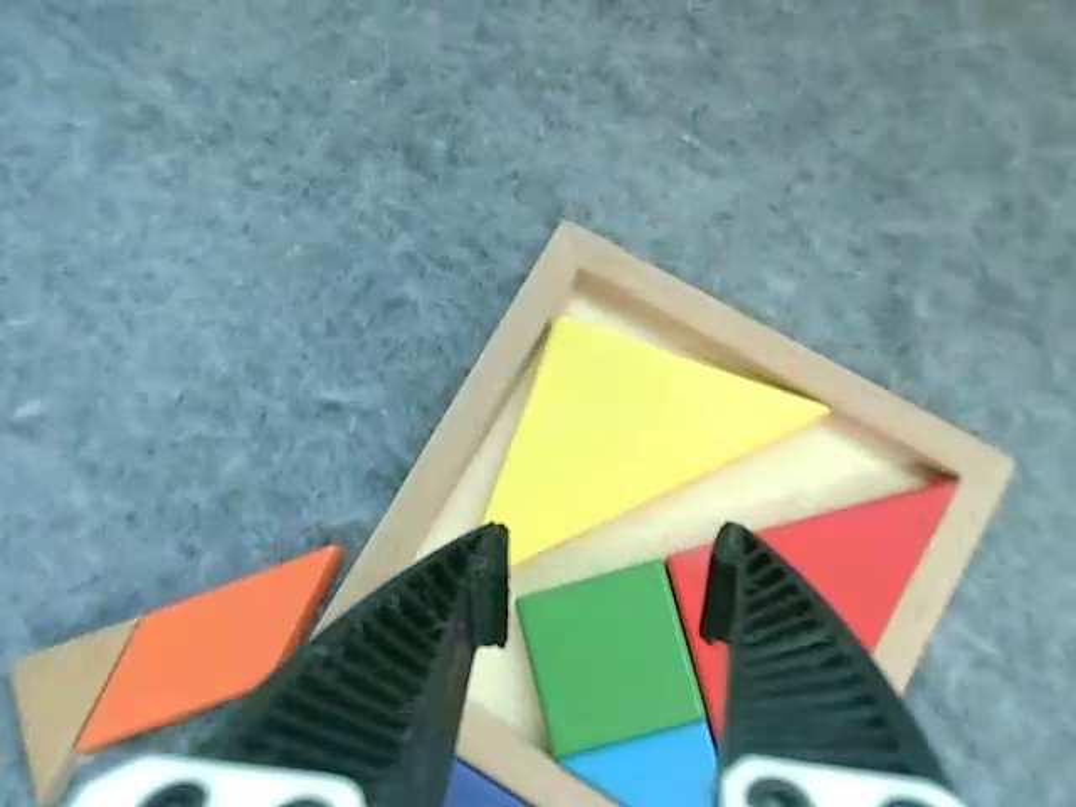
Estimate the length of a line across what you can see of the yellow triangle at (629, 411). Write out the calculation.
Actual size ≈ 4.7 cm
Edges: (585, 318), (667, 491)
Apparent size = √((667 - 585)² + (491 - 318)²) = 191 px
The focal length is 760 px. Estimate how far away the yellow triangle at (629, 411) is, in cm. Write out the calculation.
Distance from the camera = focal length × actual size / apparent size = 760 × 4.7 / 191 = 18.7 cm
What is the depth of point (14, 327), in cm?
20.5
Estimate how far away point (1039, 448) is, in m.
0.183
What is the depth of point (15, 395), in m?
0.202
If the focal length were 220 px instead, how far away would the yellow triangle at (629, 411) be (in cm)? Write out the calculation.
Distance from the camera = focal length × actual size / apparent size = 220 × 4.7 / 191 = 5.4 cm
